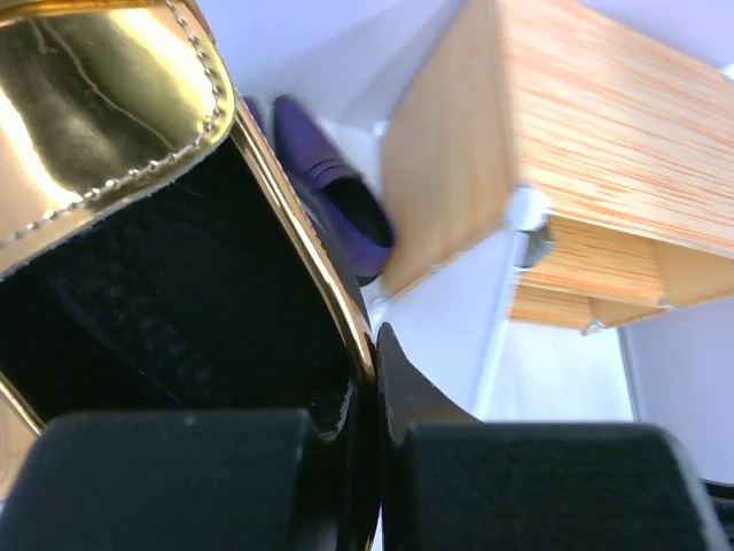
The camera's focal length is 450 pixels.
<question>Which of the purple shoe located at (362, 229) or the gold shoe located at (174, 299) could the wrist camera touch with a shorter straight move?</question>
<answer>The gold shoe.</answer>
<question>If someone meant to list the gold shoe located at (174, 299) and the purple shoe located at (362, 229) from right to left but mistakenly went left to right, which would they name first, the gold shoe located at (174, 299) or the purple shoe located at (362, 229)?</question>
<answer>The gold shoe.</answer>
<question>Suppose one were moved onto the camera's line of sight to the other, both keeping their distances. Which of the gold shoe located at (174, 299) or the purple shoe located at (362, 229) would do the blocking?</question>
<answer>The gold shoe.</answer>
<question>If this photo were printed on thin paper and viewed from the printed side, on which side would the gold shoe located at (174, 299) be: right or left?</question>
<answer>Left.</answer>
